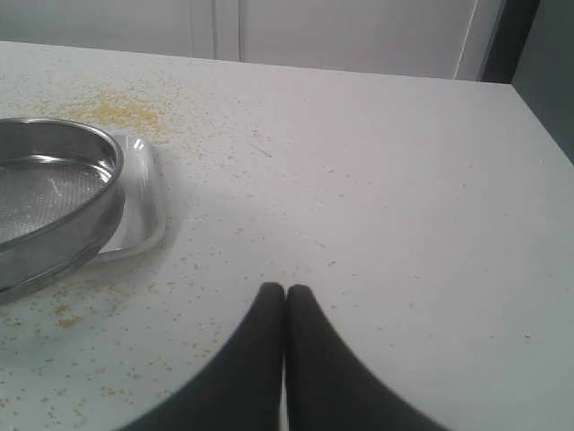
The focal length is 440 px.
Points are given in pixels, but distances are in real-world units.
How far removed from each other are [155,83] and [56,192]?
0.276 m

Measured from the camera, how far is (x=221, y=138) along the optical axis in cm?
51.1

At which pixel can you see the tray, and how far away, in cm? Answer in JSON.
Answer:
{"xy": [139, 198], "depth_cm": 41.2}

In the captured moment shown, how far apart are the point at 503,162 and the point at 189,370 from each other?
1.305 feet

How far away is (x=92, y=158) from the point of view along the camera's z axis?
1.343 feet

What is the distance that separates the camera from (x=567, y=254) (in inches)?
14.90

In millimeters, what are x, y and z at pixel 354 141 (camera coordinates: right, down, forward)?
(81, -65, 519)

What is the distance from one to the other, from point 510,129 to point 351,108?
19.9 centimetres

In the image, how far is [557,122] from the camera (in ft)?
2.714

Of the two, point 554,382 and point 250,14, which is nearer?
point 554,382

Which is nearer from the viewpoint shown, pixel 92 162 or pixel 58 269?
pixel 58 269

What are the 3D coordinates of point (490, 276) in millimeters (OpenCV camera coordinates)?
(163, 63, 355)

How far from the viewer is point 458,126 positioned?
0.558 metres

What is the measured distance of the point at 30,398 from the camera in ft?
0.861

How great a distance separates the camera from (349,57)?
3.347ft

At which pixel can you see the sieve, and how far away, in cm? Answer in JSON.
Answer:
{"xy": [54, 202], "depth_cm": 39.0}

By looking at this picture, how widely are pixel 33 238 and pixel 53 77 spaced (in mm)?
430

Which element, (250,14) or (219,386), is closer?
(219,386)

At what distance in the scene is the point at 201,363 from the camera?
0.934ft
